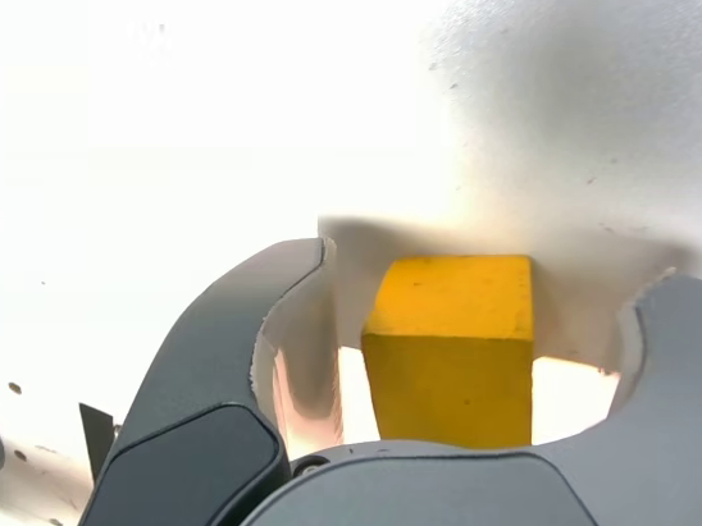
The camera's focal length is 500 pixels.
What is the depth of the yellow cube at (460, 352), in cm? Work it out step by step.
Physical span ≈ 3.8 cm
Edge pixels: (363, 352), (533, 352)
Span in pixels = 533 - 363 = 170 px
Distance = focal length * physical span / span in pixels = 500 * 3.8 / 170 = 11.2 cm
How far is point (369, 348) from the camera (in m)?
0.12
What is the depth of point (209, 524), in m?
0.06
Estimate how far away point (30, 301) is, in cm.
22.0
